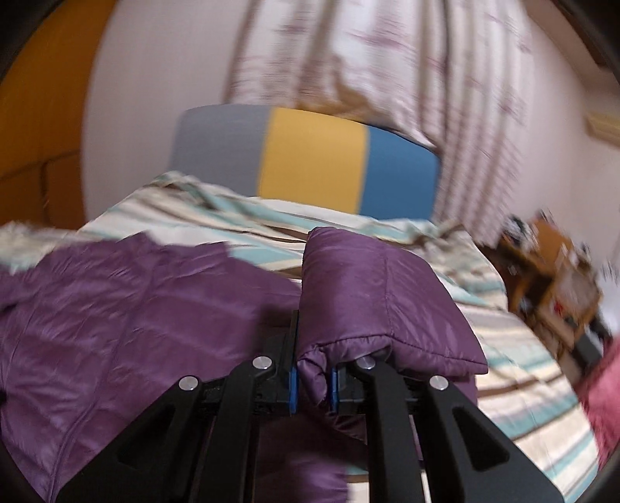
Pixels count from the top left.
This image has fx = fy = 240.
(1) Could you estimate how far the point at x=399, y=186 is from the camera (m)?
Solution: Around 0.948m.
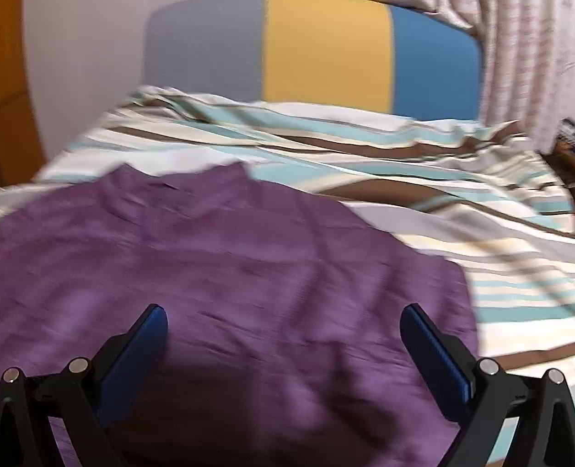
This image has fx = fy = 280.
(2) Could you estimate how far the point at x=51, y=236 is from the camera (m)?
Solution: Around 0.207m.
